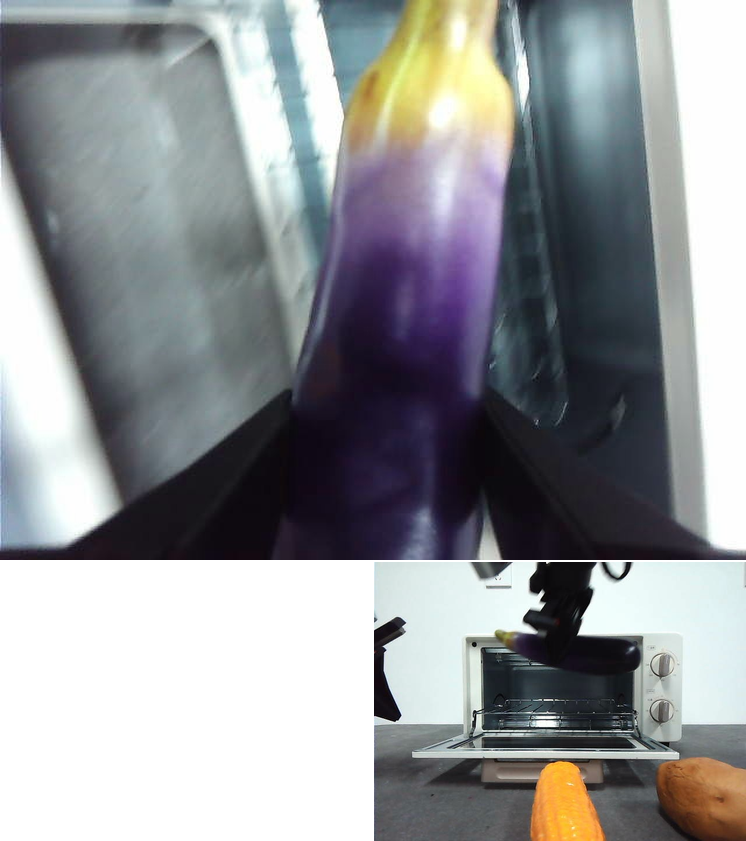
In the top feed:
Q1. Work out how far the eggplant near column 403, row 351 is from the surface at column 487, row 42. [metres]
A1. 0.063

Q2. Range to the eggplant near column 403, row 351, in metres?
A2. 0.093

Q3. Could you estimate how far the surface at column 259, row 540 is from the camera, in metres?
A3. 0.094

